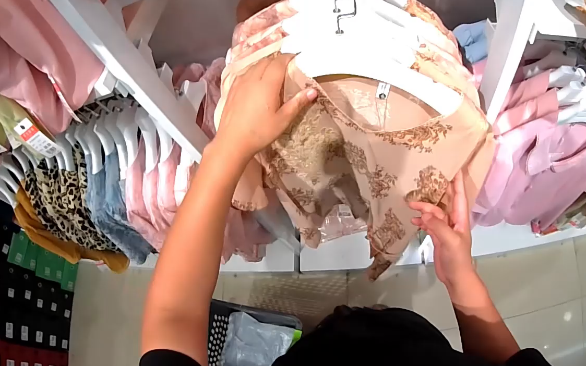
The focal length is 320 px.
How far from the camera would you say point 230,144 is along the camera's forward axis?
1.193ft

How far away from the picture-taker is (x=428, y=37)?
400 millimetres

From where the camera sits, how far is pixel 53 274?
157.1 centimetres

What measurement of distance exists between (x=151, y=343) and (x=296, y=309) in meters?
1.196

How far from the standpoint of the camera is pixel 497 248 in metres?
1.223

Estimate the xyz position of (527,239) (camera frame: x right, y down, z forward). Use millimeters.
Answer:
(1047, 263, 1141)

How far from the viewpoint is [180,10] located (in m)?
0.617

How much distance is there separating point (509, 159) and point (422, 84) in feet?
0.931

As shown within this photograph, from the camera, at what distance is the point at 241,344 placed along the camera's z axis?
1272 millimetres

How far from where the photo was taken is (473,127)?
0.364 metres

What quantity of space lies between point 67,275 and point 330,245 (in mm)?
1681

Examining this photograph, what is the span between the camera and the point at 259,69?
1.246 feet

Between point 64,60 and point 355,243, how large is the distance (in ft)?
4.148

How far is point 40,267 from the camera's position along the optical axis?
1447mm

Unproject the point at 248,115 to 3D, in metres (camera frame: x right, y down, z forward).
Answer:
(-0.051, -0.078, 0.364)

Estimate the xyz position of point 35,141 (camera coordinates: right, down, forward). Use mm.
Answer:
(-408, -61, 383)
